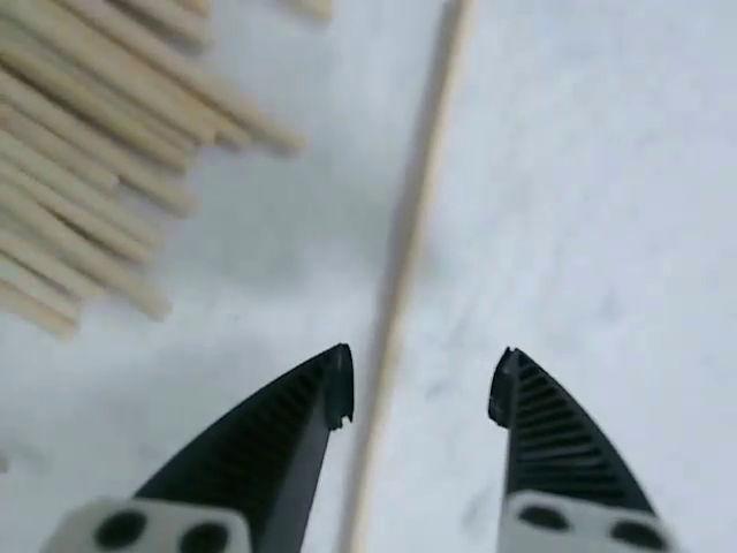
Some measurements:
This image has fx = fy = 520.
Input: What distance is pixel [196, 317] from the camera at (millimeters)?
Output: approx. 155 millimeters
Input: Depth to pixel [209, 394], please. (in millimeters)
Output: approx. 161 millimeters
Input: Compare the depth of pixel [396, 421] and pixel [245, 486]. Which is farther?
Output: pixel [396, 421]
